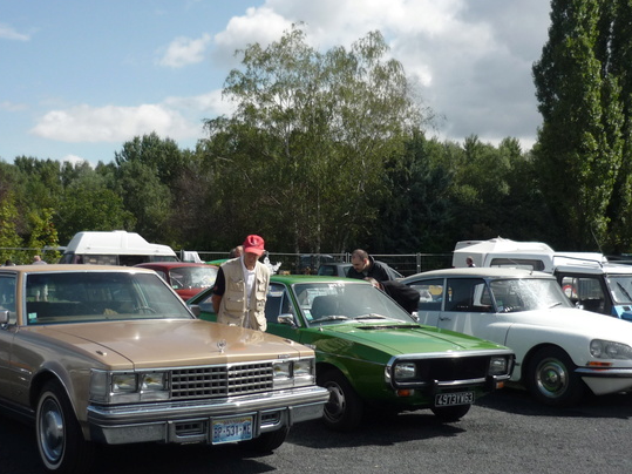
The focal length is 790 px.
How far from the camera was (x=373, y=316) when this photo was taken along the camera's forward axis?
335 inches

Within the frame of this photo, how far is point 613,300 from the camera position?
11.4 m

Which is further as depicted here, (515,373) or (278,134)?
(278,134)

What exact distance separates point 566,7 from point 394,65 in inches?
350

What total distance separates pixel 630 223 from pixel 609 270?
31.5 metres

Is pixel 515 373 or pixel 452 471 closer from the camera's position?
pixel 452 471

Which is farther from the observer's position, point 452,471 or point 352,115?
point 352,115

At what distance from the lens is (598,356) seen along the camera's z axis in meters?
8.81

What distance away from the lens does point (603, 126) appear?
38848 mm

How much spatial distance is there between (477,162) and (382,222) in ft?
83.4

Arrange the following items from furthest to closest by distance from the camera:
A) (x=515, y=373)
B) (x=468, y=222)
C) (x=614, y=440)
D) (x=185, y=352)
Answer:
1. (x=468, y=222)
2. (x=515, y=373)
3. (x=614, y=440)
4. (x=185, y=352)

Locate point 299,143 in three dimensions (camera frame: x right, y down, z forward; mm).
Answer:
(-831, -4700, 39954)

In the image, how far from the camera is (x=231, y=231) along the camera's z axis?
4760 centimetres

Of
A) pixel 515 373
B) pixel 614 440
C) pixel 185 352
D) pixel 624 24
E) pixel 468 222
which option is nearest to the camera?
pixel 185 352

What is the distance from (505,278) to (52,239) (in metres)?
29.6

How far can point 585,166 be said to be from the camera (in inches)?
1518

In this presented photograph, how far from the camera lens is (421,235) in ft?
142

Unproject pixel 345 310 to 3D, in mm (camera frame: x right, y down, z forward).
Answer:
(310, 777, 8428)

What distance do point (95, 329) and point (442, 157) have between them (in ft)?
170

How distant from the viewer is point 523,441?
24.3ft

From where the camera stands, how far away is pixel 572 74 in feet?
126

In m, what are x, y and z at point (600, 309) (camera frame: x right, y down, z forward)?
(4.09, 1.04, 11.49)

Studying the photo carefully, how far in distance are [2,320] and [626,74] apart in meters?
38.6
